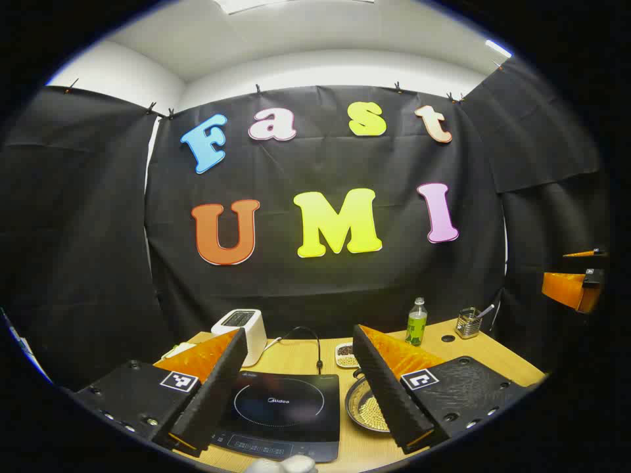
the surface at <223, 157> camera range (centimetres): 79.6
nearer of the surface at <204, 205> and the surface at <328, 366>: surface at <328, 366>
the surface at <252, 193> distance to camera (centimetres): 79.6
